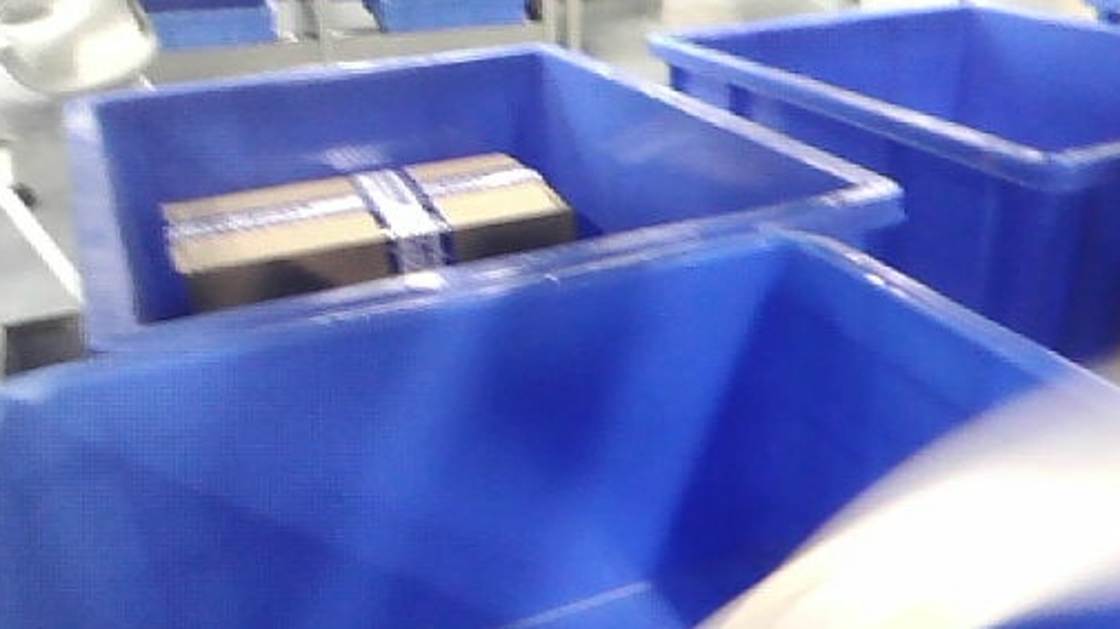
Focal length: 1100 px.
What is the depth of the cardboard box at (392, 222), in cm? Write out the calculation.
Actual span ≈ 26.6 cm
Endpoints: (172, 260), (555, 195)
Apparent span = √((555 - 172)² + (260 - 195)²) = 388 px
Depth = focal length · actual span / apparent span = 1100 · 26.6 / 388 = 75.4 cm
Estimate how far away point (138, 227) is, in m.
0.776
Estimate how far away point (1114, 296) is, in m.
0.631
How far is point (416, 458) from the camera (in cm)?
44.8
